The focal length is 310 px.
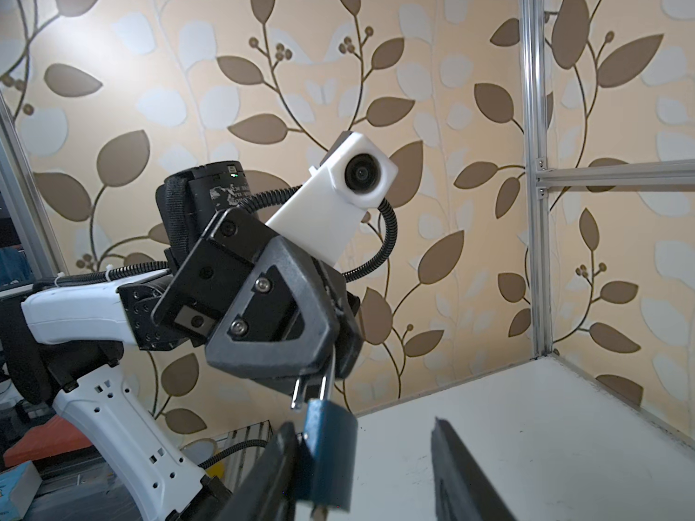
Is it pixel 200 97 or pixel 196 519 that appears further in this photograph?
pixel 200 97

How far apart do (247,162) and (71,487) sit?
0.721m

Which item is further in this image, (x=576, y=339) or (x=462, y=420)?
(x=576, y=339)

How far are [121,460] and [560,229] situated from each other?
876mm

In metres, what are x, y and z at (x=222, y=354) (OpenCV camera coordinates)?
(-0.056, 0.040, 0.146)

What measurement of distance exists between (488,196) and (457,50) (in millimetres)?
309

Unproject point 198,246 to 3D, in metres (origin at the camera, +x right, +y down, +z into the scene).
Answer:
(-0.073, -0.007, 0.160)

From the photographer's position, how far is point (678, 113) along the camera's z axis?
1.459ft

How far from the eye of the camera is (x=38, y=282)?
37.5 cm

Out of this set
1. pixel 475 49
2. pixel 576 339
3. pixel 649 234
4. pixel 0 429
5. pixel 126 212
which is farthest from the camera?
pixel 0 429

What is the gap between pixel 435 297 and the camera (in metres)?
0.761

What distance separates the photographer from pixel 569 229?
679mm

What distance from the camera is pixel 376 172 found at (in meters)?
0.181

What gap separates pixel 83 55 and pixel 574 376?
1137 millimetres

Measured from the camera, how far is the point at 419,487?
51.7 centimetres

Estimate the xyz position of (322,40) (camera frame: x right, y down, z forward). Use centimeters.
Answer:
(-4.8, -40.9, 62.3)

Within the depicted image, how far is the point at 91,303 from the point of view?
308 mm

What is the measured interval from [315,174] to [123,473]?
0.416 m

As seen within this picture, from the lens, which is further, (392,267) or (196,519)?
(392,267)

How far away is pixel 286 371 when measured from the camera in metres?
0.117

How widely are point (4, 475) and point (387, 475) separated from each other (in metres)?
0.750

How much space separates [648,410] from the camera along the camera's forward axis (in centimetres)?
57.0

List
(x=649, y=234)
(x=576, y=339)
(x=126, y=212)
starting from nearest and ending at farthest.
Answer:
1. (x=649, y=234)
2. (x=126, y=212)
3. (x=576, y=339)
